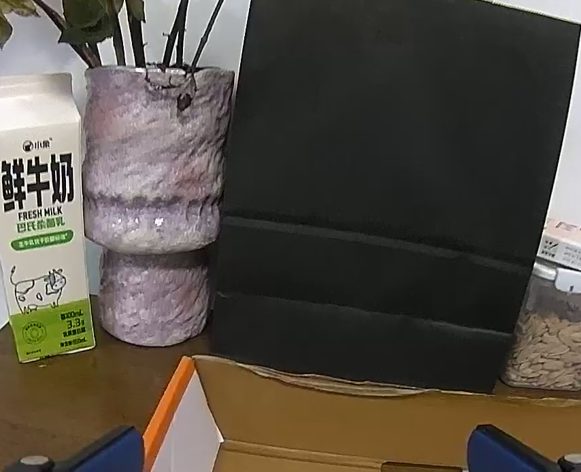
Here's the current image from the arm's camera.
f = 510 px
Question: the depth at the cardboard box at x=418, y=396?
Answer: Measured from the camera, the cardboard box at x=418, y=396 is 0.293 m away.

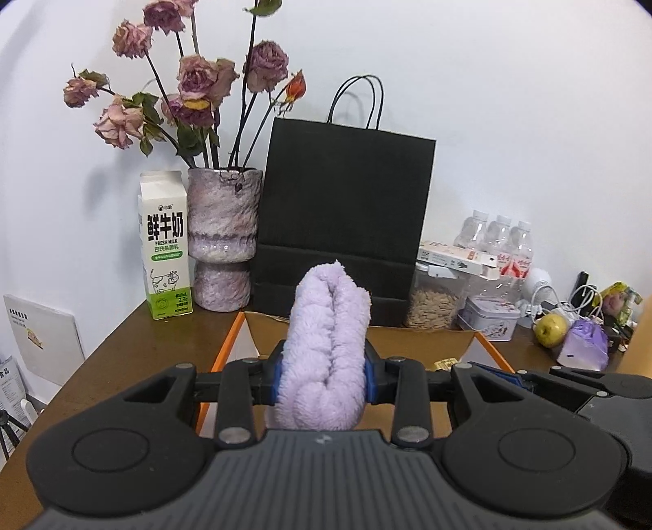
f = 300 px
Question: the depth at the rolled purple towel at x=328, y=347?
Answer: Measured from the camera, the rolled purple towel at x=328, y=347 is 0.121 m away.

